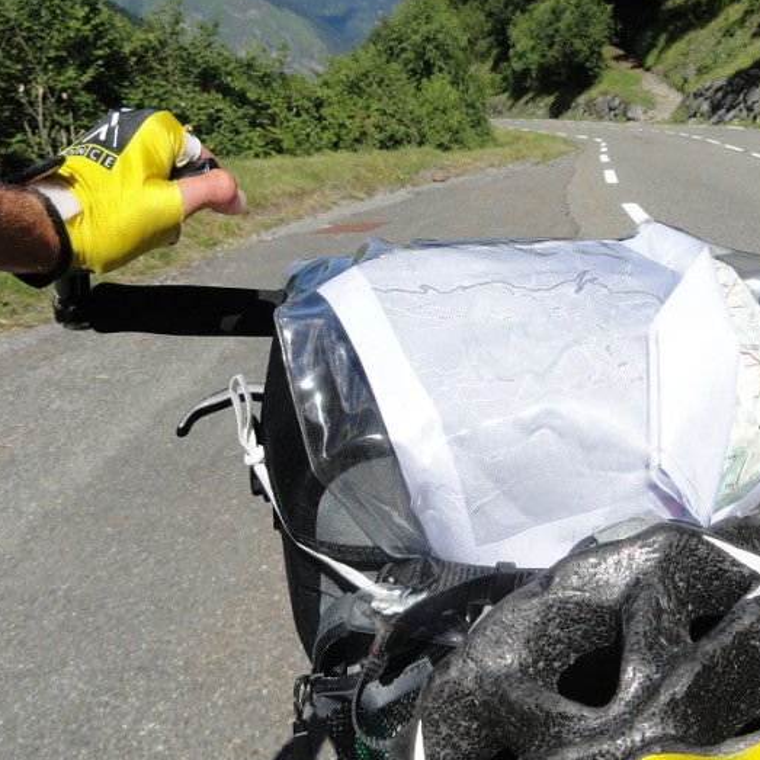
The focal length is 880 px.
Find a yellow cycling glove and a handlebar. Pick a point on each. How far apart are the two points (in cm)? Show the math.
Yellow cycling glove: pixel (116, 189), depth ≈ 48.5 cm
Handlebar: pixel (262, 302), depth ≈ 58.9 cm
Offset across the image ≈ 8.5 cm
Depth offset = 58.9 - 48.5 = 10.4 cm
Straight-line distance = √(offset across the image² + depth offset²) = √(8.5² + 10.4²) = 13.4 cm
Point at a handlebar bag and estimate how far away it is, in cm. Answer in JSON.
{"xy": [536, 393], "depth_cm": 44.7}
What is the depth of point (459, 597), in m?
0.411
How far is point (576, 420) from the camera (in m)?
0.436
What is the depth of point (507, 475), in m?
0.428
